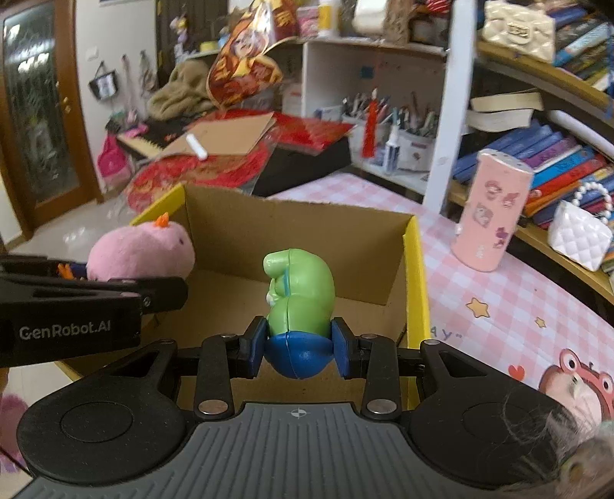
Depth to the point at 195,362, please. about 3.3 in
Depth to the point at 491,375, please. about 2.4 in
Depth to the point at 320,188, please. about 21.2 in
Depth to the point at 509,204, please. about 11.3 in
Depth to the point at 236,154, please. about 22.3 in
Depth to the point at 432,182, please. about 18.4 in
